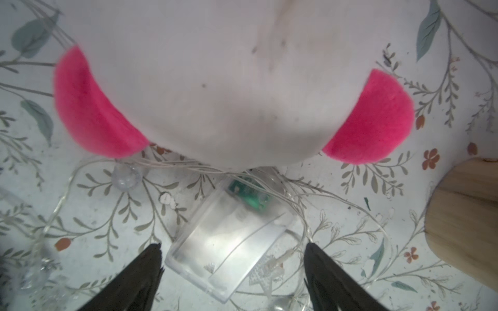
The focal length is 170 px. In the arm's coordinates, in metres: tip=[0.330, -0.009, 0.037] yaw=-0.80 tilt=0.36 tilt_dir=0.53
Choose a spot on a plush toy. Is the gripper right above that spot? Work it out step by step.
Plush toy: at (246, 83)
Where the gripper would land: (233, 223)
Error right in the image ≈ 0.000 m
Error up in the image ≈ 0.075 m
Image right, in the arm's axes = (cos(yaw), sin(yaw)) = (cos(-0.80), sin(-0.80)) = (0.697, -0.717)
Image up, in the arm's axes = (-sin(yaw), cos(yaw)) = (0.717, 0.697)
Move = error right × image right + error up × image up = 0.000 × (0.697, -0.717) + 0.075 × (0.717, 0.697) = (0.054, 0.052) m
New position = tip + move = (0.330, -0.009) + (0.054, 0.052) = (0.384, 0.043) m
Length of the move = √(0.054² + 0.052²) = 0.075 m
Lined up (within 0.02 m)? 0.075 ≥ 0.02, so no
